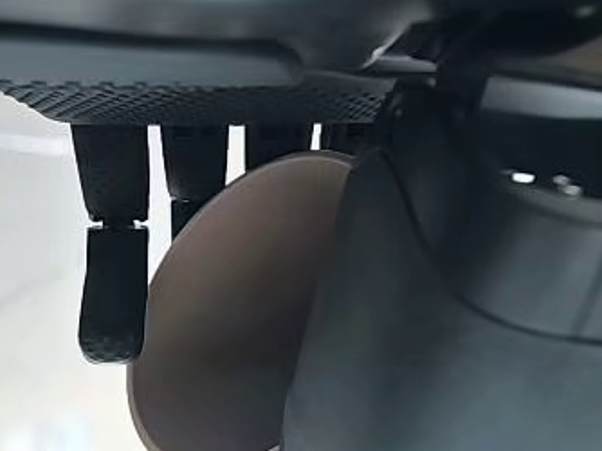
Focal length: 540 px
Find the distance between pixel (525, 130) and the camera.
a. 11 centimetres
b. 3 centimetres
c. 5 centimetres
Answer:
c
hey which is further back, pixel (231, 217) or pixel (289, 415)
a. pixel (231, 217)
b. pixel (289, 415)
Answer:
a
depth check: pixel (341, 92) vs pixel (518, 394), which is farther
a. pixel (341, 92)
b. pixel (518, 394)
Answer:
a
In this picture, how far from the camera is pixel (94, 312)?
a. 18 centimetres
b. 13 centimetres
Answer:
b
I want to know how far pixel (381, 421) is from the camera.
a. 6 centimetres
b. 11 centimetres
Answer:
a
